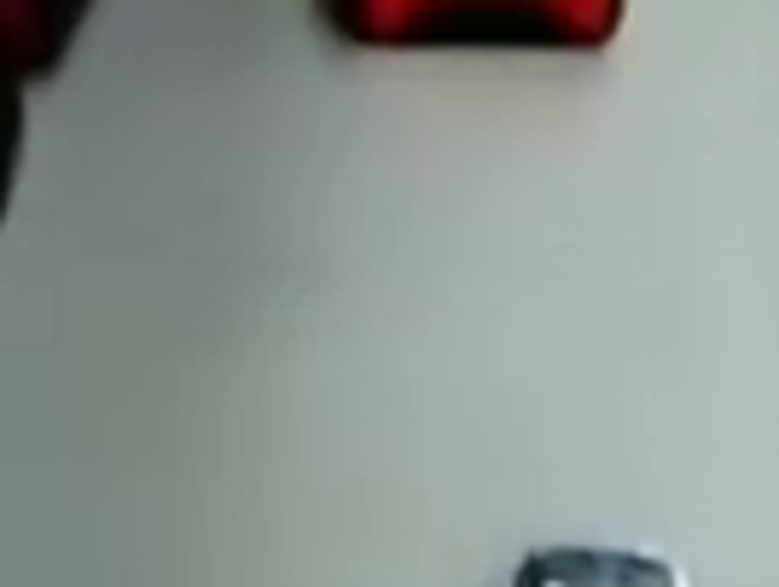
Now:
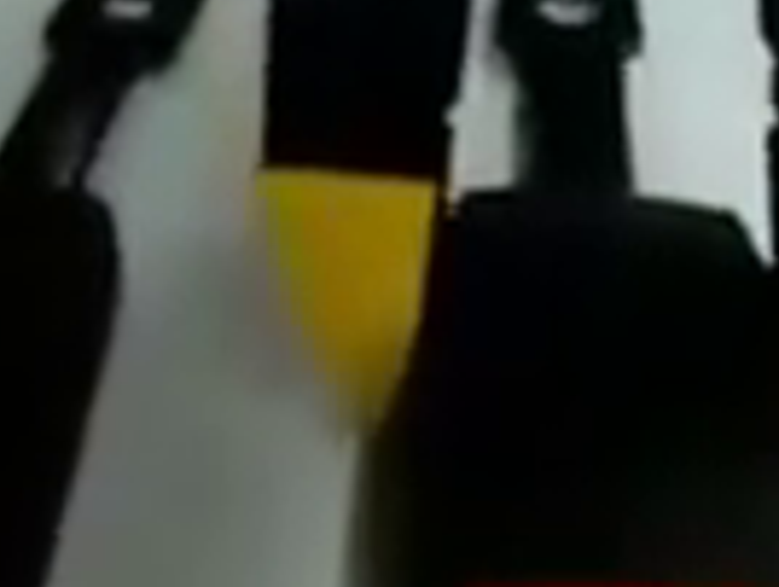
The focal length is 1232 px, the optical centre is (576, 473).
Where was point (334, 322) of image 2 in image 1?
out of view
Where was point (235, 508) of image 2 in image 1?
out of view
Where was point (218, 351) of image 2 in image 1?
out of view
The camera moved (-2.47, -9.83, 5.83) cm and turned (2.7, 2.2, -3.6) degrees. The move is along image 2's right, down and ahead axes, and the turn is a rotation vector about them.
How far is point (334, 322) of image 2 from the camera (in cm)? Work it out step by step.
Same point in image 1: out of view, so can't triangulate
Depth by eye ≈ 15.0 cm
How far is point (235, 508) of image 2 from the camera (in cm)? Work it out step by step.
Same point in image 1: out of view, so can't triangulate
Depth by eye ≈ 16.4 cm
